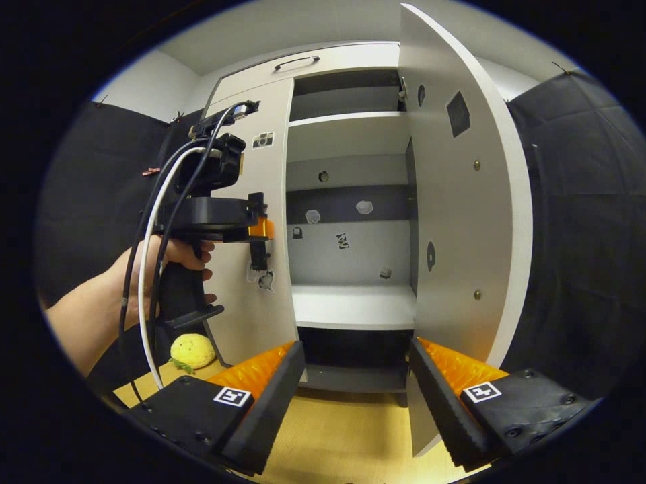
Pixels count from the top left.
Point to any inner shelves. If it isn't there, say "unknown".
[352, 306]

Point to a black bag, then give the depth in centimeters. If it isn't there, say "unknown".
unknown

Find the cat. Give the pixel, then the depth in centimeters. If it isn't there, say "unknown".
unknown

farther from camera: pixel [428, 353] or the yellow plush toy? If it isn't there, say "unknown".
yellow plush toy

